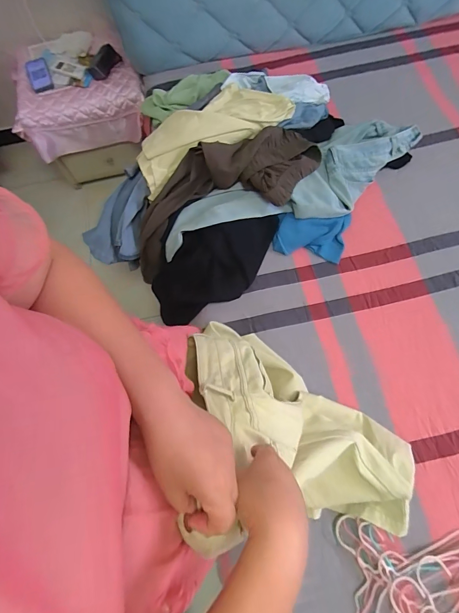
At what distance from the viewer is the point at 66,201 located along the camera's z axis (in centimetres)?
162.8

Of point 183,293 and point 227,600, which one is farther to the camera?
point 183,293

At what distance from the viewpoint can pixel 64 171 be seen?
4.887 ft

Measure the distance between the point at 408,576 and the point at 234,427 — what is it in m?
0.491

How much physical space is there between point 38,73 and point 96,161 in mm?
380

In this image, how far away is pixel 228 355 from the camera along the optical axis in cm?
61.5

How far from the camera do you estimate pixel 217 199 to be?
3.000 ft

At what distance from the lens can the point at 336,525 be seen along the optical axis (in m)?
0.742

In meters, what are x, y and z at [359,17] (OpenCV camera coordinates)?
(0.432, -0.967, 1.000)

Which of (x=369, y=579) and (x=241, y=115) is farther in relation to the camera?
(x=241, y=115)

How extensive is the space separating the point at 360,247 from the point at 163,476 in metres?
0.785

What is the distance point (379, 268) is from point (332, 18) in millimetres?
850

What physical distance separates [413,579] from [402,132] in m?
1.002

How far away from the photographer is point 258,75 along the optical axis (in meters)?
0.917

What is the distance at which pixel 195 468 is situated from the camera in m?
0.321

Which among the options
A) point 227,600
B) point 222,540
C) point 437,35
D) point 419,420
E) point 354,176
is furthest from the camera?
point 437,35

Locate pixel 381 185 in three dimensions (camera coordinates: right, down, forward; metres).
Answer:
(0.443, -0.364, 0.952)

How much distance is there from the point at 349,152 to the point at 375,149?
0.068m

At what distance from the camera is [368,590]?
715 mm

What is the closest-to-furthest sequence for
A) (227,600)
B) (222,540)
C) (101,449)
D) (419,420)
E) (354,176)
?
(101,449) → (227,600) → (222,540) → (419,420) → (354,176)

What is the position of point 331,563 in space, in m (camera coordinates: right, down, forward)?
(0.195, 0.482, 0.743)

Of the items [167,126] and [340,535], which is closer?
[340,535]

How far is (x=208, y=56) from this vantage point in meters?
1.056
